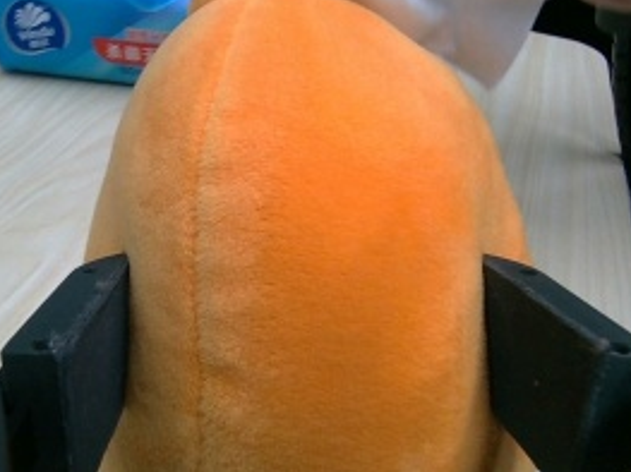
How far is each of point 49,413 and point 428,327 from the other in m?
0.054

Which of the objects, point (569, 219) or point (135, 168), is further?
point (569, 219)

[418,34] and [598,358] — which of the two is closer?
[598,358]

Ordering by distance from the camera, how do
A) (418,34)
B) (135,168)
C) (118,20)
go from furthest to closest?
1. (118,20)
2. (418,34)
3. (135,168)

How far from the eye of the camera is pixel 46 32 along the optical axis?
261 millimetres

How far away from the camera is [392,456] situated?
0.074m

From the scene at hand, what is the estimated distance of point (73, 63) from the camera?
0.896ft

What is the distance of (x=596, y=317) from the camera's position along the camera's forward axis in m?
0.078

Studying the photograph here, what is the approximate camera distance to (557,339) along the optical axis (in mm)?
77

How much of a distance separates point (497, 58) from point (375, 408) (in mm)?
108

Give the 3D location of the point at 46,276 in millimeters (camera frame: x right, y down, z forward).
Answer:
(-103, 16, 188)

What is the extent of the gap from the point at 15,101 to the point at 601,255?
29.9 cm

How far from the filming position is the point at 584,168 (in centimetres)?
29.2

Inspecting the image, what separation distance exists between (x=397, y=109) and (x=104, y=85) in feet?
0.822

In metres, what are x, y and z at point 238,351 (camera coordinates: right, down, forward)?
(-0.011, 0.016, 0.072)

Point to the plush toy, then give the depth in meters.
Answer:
(303, 264), 0.074 meters

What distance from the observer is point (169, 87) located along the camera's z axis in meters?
0.084

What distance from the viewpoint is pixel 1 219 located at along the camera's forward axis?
0.675 feet
